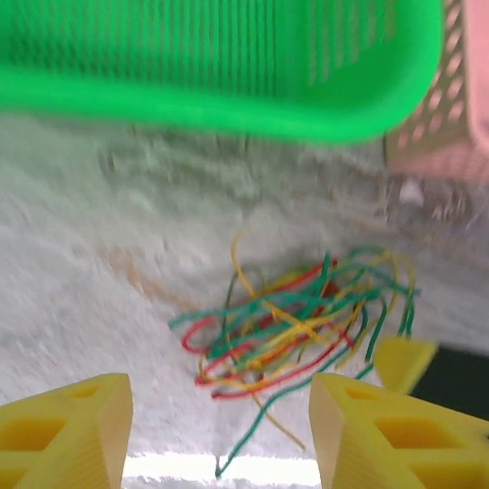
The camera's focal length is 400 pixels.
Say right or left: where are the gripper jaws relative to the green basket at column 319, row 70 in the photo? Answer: Left
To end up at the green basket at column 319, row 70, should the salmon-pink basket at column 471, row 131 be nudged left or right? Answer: Left
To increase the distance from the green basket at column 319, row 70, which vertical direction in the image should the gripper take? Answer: Down
